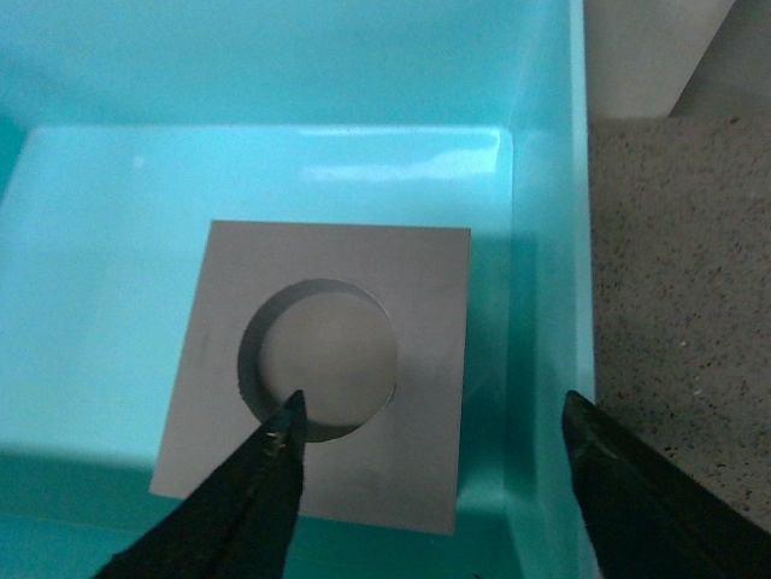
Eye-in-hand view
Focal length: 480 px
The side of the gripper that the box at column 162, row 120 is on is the left.
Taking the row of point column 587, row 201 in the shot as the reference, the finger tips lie below it.
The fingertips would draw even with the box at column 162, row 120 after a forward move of 216 millimetres.
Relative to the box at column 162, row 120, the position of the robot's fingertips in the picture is lower.
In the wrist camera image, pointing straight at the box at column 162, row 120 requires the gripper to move up.
